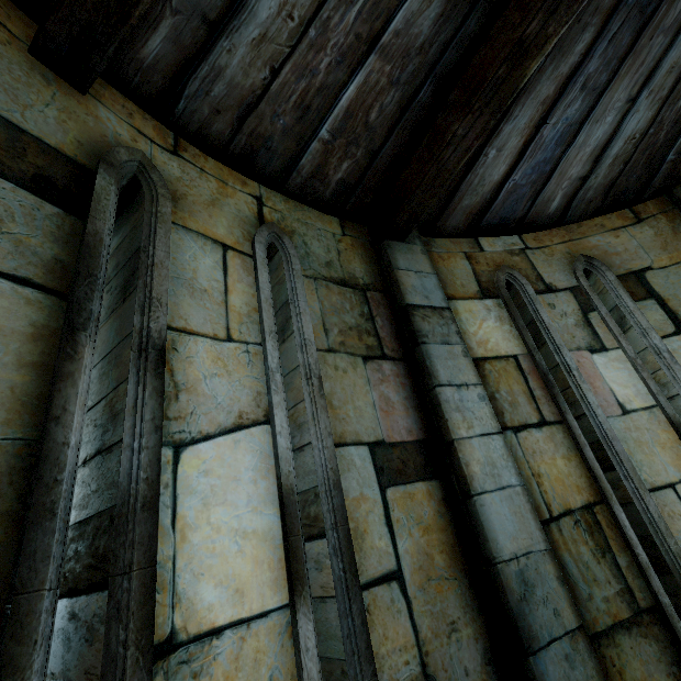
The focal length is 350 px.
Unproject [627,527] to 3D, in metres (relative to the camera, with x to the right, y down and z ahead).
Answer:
(2.05, 1.34, 2.50)

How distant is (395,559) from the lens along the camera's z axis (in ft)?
6.09

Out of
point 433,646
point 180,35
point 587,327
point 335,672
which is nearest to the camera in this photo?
point 335,672

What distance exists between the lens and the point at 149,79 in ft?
6.79

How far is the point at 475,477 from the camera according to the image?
7.41 ft

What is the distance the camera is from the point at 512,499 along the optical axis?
2.28 m

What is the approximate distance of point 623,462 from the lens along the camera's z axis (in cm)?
274

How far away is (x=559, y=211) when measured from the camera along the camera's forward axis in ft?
12.4

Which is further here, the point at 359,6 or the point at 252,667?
the point at 359,6

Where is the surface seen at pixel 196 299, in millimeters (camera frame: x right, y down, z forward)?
(-756, -216, 1846)

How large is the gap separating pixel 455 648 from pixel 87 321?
7.52 feet

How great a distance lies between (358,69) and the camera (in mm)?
2234

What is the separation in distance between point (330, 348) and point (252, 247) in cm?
86

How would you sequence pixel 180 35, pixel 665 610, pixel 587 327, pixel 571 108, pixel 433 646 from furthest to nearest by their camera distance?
pixel 587 327 > pixel 571 108 > pixel 665 610 > pixel 180 35 > pixel 433 646

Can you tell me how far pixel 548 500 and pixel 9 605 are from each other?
2889 mm

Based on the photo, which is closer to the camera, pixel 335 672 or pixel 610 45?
pixel 335 672

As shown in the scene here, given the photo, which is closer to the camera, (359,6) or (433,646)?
(433,646)

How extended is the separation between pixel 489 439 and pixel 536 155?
2499mm

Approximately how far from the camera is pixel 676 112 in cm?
298

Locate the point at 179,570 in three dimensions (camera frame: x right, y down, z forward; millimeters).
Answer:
(-564, 807, 1236)

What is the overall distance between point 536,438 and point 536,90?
8.61 ft

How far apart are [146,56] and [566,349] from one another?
3.79 metres

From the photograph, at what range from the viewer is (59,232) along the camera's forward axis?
4.70 feet
